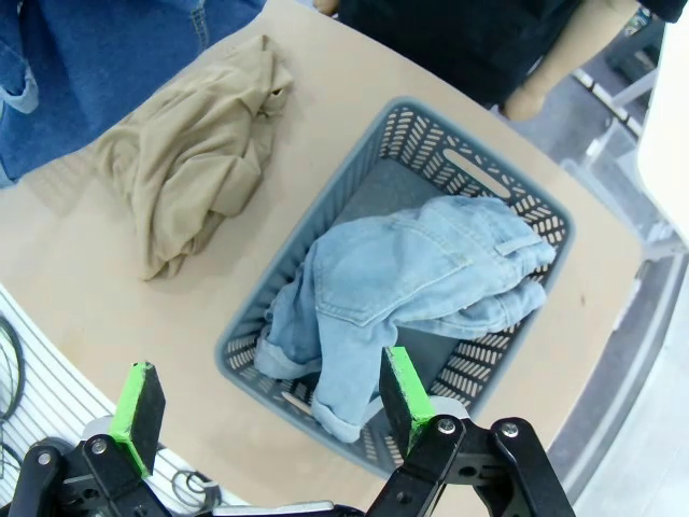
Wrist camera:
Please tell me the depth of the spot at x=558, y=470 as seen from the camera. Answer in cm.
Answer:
I'd estimate 129.9 centimeters.
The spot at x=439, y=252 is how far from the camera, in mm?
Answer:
The camera is 308 millimeters from the spot at x=439, y=252.
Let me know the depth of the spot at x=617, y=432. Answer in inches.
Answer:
49.4 inches, roughly.
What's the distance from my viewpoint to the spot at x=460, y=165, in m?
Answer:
Depth: 0.384 meters.
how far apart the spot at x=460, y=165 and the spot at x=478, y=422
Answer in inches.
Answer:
roughly 12.0 inches
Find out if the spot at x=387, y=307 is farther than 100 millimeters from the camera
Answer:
yes
